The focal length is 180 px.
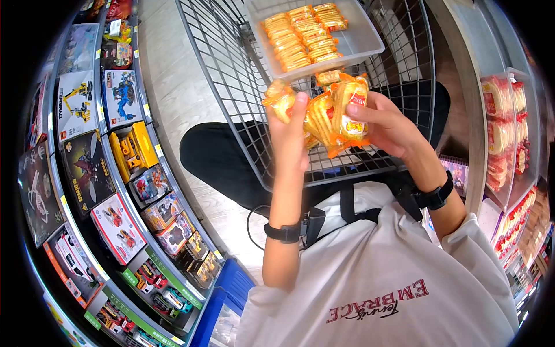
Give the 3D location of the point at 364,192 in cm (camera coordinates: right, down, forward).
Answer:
(16.9, 2.5, 38.4)

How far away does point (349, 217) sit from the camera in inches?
14.22

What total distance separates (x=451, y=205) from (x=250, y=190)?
1.340ft

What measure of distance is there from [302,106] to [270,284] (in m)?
0.326

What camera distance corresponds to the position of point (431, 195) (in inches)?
8.85

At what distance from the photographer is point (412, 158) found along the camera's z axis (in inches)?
8.72

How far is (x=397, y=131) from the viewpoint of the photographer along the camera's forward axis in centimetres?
19.4

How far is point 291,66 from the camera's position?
0.440 meters

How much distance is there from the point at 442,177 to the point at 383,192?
0.180 meters

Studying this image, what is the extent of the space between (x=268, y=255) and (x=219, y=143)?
0.822ft

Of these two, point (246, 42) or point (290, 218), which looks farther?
point (246, 42)

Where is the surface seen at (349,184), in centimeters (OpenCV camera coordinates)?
(13.8, 0.7, 40.3)

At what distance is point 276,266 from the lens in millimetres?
307

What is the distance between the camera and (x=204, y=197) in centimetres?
124.1

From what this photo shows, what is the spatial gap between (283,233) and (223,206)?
42.05 inches

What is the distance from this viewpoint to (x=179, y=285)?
829 mm

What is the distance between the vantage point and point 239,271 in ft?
4.531

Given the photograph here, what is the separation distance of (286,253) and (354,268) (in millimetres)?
123

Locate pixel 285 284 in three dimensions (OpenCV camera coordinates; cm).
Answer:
(-1.1, 20.4, 31.2)
